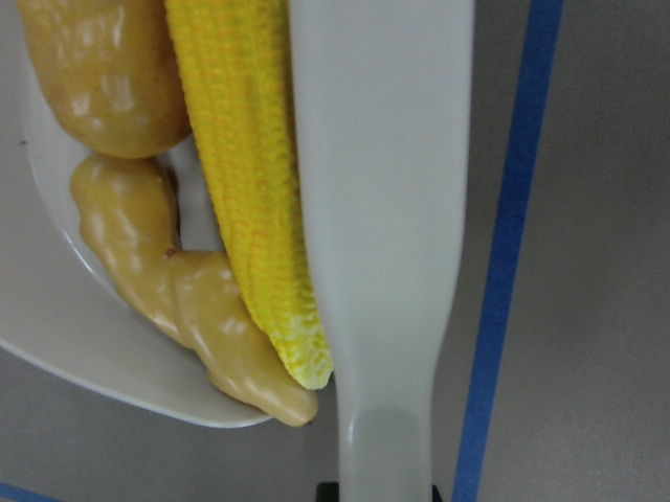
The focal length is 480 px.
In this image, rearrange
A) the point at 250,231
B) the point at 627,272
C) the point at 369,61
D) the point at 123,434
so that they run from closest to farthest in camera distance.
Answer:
the point at 369,61, the point at 250,231, the point at 627,272, the point at 123,434

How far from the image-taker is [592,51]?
15.4 cm

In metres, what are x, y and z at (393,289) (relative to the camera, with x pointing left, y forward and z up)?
(-0.013, 0.107, -0.009)

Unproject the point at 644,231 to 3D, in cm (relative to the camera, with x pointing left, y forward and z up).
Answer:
(-10.4, 16.3, 0.6)

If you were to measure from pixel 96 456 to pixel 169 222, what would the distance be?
15.1cm

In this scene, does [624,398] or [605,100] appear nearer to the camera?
[605,100]

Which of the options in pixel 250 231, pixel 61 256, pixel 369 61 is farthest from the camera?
pixel 61 256

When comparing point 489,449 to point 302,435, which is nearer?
point 489,449

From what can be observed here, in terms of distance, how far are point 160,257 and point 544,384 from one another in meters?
0.155

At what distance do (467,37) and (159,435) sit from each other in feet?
0.751

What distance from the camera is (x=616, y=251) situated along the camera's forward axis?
167 millimetres

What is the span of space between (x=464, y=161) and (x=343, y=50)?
34 millimetres

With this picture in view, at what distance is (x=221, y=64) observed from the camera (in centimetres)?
12.3

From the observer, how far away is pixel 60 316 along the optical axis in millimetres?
204

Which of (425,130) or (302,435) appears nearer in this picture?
(425,130)

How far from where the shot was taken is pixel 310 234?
10.9cm

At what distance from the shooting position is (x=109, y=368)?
0.198m

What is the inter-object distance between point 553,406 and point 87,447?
23.1 cm

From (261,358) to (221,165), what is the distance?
7.1cm

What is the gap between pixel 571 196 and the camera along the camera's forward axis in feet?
0.545

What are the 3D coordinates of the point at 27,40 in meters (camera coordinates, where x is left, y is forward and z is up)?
(0.100, 0.156, 0.068)

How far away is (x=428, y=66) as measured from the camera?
0.311ft

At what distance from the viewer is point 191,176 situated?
19.6 centimetres
